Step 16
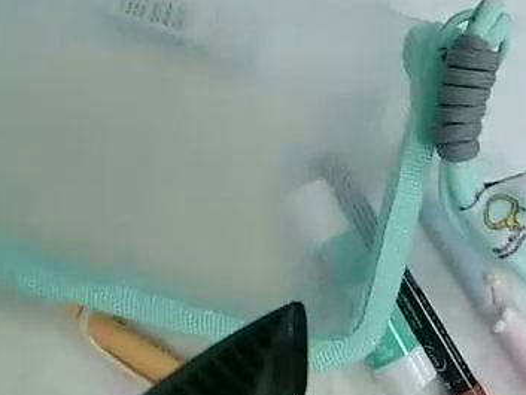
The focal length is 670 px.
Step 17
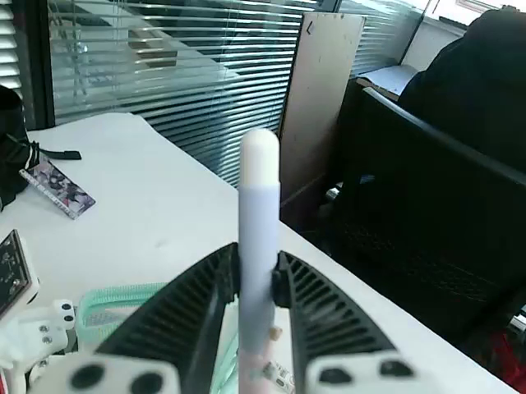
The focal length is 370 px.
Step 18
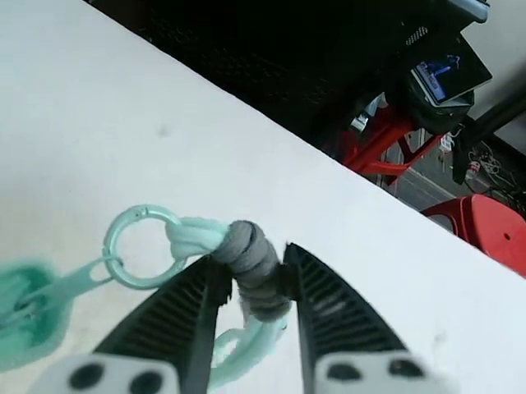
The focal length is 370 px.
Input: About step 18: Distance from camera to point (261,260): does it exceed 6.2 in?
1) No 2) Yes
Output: 1
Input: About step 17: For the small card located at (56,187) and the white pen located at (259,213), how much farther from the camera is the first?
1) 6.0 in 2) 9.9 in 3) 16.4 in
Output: 3
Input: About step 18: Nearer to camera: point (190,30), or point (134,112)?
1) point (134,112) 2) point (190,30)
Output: 1
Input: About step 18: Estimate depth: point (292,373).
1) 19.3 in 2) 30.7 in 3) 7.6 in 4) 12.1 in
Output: 4
